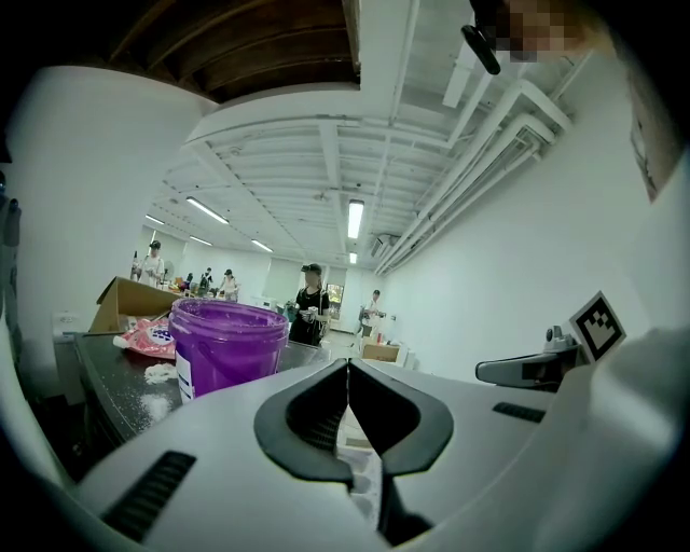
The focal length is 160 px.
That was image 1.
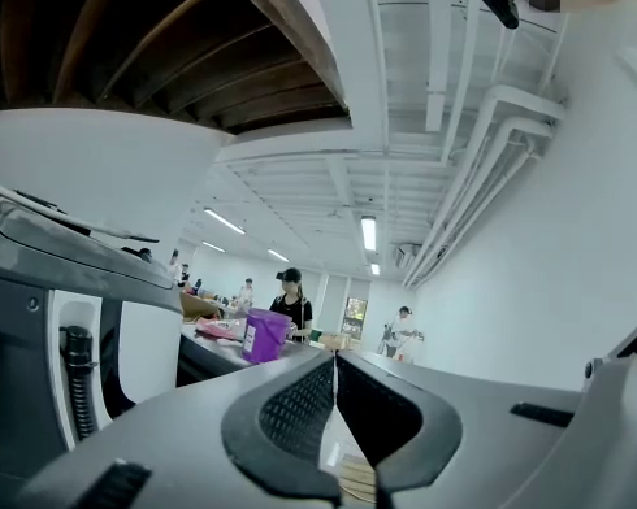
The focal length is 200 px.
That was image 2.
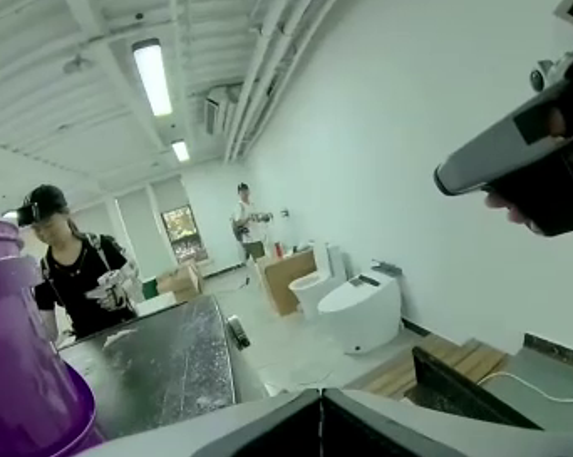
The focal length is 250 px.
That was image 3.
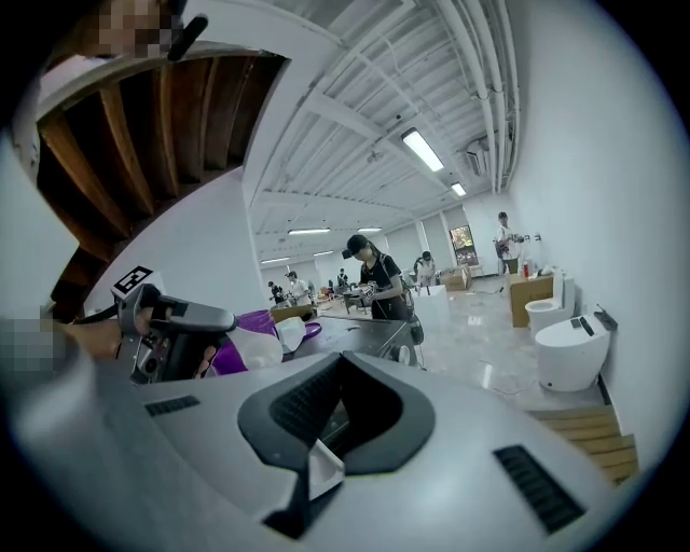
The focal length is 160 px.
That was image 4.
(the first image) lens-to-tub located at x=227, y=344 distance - 0.14 m
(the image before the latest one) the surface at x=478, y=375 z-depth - 0.99 m
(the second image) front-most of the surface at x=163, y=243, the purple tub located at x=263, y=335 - the purple tub located at x=263, y=335
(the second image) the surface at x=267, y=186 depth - 2.95 m
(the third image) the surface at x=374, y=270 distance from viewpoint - 2.07 m
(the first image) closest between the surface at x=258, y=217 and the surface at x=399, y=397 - the surface at x=399, y=397
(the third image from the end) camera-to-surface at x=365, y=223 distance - 2.59 m
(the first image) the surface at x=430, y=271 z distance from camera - 2.55 m
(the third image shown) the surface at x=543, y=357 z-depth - 0.83 m
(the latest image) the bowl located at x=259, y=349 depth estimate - 0.16 m
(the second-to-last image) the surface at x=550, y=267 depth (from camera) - 0.81 m
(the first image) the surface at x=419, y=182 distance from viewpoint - 1.78 m
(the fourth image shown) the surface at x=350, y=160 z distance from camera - 2.10 m
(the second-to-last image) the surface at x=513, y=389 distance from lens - 0.77 m
